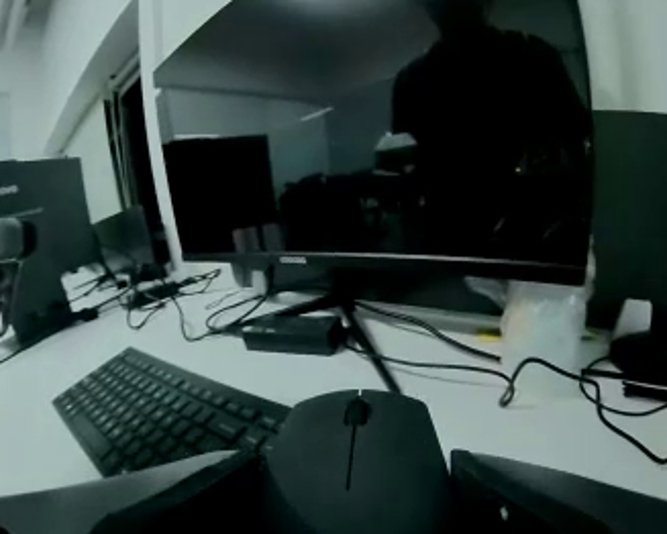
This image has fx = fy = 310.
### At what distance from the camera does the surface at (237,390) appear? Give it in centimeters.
26.3 centimeters

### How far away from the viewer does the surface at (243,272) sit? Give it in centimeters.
62.6 centimeters

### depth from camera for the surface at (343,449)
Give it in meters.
0.084 meters

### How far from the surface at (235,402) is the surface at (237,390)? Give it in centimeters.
1.6 centimeters

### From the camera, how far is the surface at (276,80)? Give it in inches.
13.1 inches

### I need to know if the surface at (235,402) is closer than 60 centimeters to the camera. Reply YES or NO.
YES

